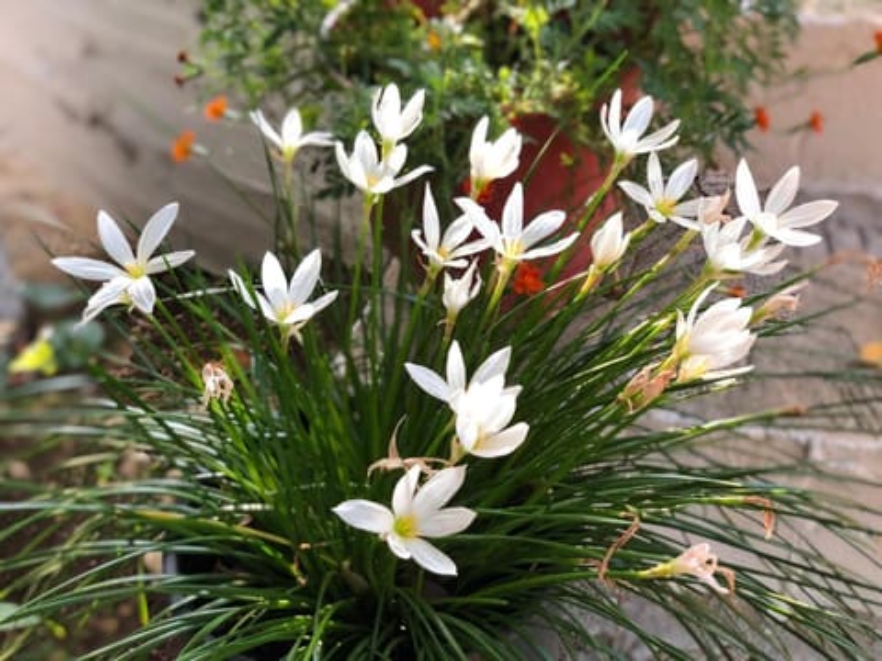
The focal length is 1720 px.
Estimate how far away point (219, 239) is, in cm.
92.9
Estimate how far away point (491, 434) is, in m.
0.654
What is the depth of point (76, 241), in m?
0.844
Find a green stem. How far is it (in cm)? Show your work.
Pixel: (359, 267)
Opposite edges: (348, 346), (370, 193)
Span in the image = √((370 - 348)² + (346 - 193)²) = 155 px
Physical span ≈ 6.8 cm
Distance from the camera = focal length · physical span / span in the image = 1720 · 6.8 / 155 = 75.5 cm
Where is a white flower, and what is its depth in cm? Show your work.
Pixel: (414, 516)
Opposite edges: (337, 515), (474, 515)
Span in the image = 474 - 337 = 137 px
Physical span ≈ 5.2 cm
Distance from the camera = focal length · physical span / span in the image = 1720 · 5.2 / 137 = 65.3 cm
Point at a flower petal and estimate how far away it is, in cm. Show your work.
Pixel: (87, 268)
Opposite edges: (52, 261), (124, 274)
Span in the image = √((124 - 52)² + (274 - 261)²) = 73 px
Physical span ≈ 3.0 cm
Distance from the camera = focal length · physical span / span in the image = 1720 · 3.0 / 73 = 70.7 cm
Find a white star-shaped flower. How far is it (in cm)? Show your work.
Pixel: (127, 263)
Opposite edges: (81, 322), (177, 215)
Span in the image = √((177 - 81)² + (322 - 215)²) = 144 px
Physical span ≈ 6.0 cm
Distance from the camera = focal length · physical span / span in the image = 1720 · 6.0 / 144 = 71.7 cm
